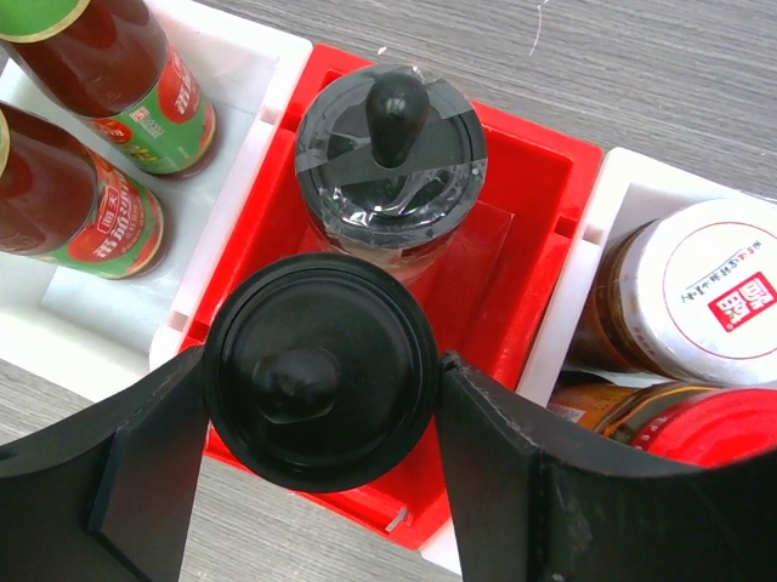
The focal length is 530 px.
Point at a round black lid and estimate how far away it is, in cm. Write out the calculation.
Position in the image: (319, 348)
Opposite edges: (321, 254), (321, 491)
Span in the image = 491 - 254 = 237 px
Real span ~ 6.0 cm
Distance = focal length * real span / span in the image = 530 * 6.0 / 237 = 13.4 cm
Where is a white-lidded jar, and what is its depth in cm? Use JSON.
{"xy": [709, 308], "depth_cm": 16.6}
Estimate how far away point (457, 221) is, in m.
0.165
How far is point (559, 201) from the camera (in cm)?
19.6
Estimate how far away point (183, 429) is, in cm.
12.1
